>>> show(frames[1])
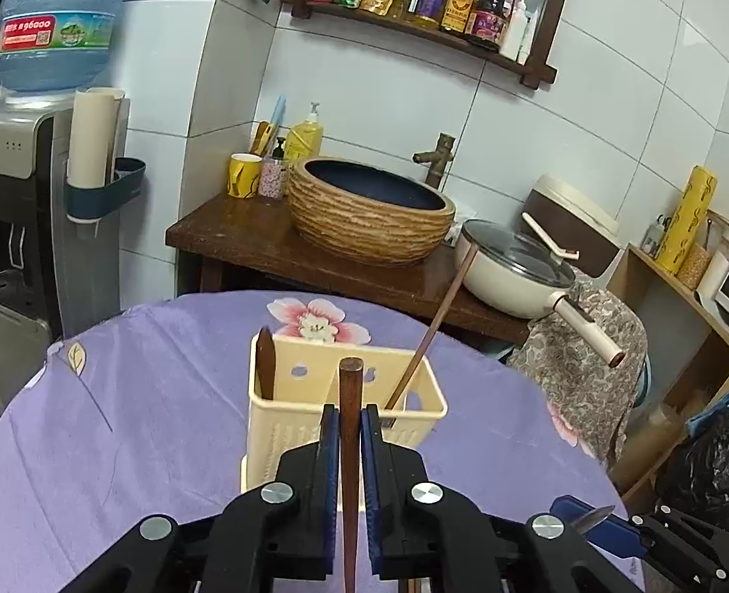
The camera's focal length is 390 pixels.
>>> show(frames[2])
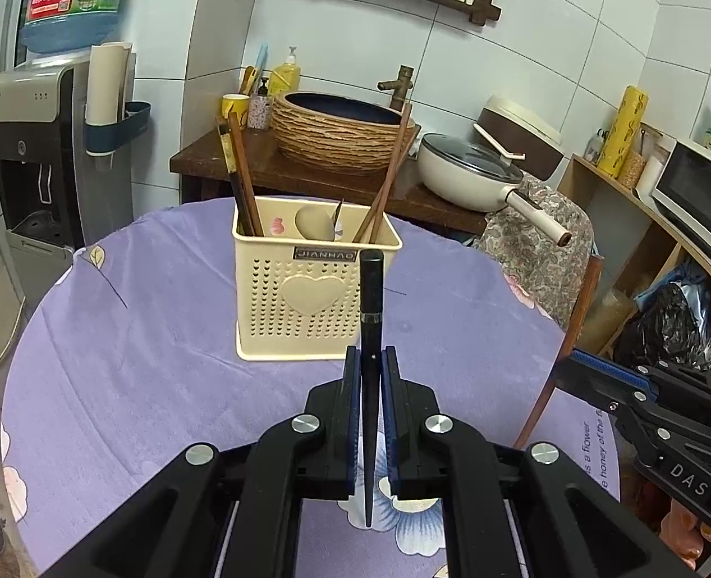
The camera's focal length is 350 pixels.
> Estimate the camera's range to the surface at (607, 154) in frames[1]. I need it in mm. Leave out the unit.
1015
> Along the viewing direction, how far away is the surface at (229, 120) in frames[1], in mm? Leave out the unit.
877
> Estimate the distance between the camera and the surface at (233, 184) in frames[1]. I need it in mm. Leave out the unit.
959
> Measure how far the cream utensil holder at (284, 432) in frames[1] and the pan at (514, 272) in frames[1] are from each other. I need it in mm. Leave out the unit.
601
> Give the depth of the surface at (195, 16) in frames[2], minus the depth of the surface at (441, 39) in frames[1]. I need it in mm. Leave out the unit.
-320
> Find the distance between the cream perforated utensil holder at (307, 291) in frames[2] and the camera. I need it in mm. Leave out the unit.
301
